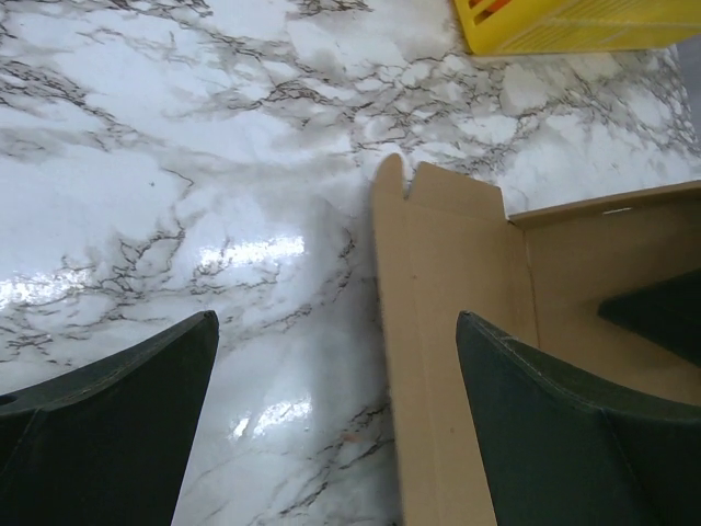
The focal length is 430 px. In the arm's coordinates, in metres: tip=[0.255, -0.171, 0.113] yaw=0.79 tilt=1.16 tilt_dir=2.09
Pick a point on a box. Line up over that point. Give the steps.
Box: pixel (537, 273)
Going straight down, the gripper lands at: (247, 335)
Offset right in the image ≈ 0.221 m
Offset up in the image ≈ 0.051 m
Image right, in the arm's axes = (cos(yaw), sin(yaw)) = (cos(0.79), sin(0.79)) = (0.704, 0.710)
Image up, in the arm's axes = (-sin(yaw), cos(yaw)) = (-0.710, 0.704)
Move = offset right × image right + offset up × image up = 0.221 × (0.704, 0.710) + 0.051 × (-0.710, 0.704) = (0.119, 0.193) m
Target = tip + move = (0.255, -0.171) + (0.119, 0.193) = (0.374, 0.022) m
Length of the move = √(0.119² + 0.193²) = 0.227 m
Already lined up (within 0.02 m)? 0.227 ≥ 0.02, so no
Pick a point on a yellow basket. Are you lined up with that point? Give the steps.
Yellow basket: pixel (524, 26)
Going straight down, the gripper lands at: (247, 335)
Offset right in the image ≈ 0.174 m
Offset up in the image ≈ 0.223 m
Image right, in the arm's axes = (cos(yaw), sin(yaw)) = (cos(0.79), sin(0.79)) = (0.704, 0.710)
Image up, in the arm's axes = (-sin(yaw), cos(yaw)) = (-0.710, 0.704)
Move = offset right × image right + offset up × image up = 0.174 × (0.704, 0.710) + 0.223 × (-0.710, 0.704) = (-0.036, 0.281) m
Target = tip + move = (0.255, -0.171) + (-0.036, 0.281) = (0.219, 0.110) m
Length of the move = √((-0.036)² + 0.281²) = 0.283 m
Lined up (within 0.02 m)? 0.283 ≥ 0.02, so no
